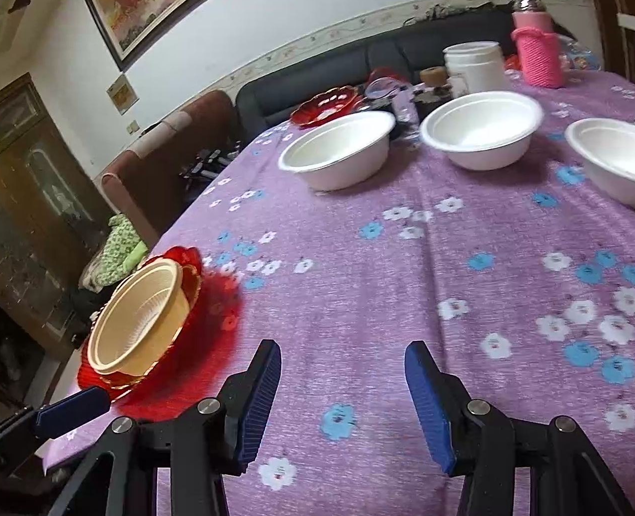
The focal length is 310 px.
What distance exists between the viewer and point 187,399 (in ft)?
0.740

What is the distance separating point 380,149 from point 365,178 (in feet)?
0.128

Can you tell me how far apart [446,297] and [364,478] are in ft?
0.423

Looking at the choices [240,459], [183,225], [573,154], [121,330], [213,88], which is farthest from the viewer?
[213,88]

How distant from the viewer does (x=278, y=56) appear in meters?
1.523

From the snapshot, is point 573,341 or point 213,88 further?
point 213,88

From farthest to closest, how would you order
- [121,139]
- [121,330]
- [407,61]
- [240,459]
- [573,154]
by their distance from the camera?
[121,139] > [407,61] > [121,330] > [573,154] > [240,459]

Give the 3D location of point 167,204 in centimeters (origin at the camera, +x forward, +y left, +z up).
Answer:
(136.3, 74.0, 26.4)

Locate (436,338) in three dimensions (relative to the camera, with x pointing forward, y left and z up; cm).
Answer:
(17.7, -7.4, -5.0)

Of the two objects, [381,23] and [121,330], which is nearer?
[121,330]

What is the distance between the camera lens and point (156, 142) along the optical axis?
4.221ft

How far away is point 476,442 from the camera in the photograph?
60 mm

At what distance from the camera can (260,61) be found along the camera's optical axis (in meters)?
1.567

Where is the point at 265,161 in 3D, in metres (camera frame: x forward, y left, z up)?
(0.568, 0.102, 0.185)

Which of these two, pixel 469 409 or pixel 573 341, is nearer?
pixel 469 409

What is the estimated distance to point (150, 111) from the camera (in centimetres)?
198.7

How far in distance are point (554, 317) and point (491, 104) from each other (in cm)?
25.9

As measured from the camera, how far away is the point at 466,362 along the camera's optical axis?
0.517 ft

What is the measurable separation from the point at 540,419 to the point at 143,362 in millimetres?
290

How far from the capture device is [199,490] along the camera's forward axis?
47 mm

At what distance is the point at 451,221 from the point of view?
0.245 metres

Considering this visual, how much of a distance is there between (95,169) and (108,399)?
3538mm

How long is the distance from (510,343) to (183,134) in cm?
167.4
